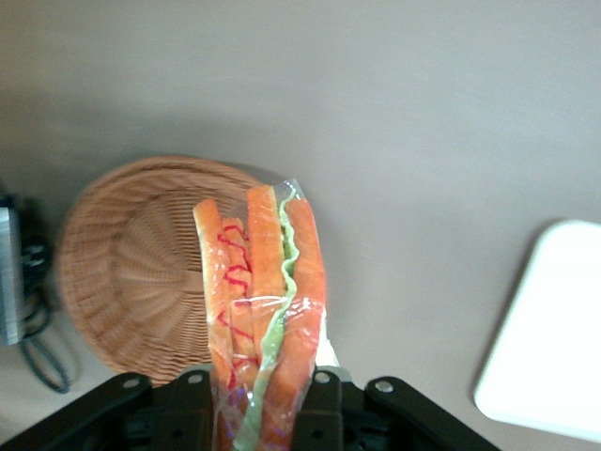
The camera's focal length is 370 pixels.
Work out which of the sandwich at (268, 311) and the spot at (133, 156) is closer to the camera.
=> The sandwich at (268, 311).
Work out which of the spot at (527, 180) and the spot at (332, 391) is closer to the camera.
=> The spot at (332, 391).
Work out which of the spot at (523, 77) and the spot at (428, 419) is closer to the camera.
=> The spot at (428, 419).
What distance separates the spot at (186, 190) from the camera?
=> 39.5 centimeters.
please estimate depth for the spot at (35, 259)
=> 41.6 centimeters.
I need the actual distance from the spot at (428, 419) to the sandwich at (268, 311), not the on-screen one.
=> 5.6 centimeters.
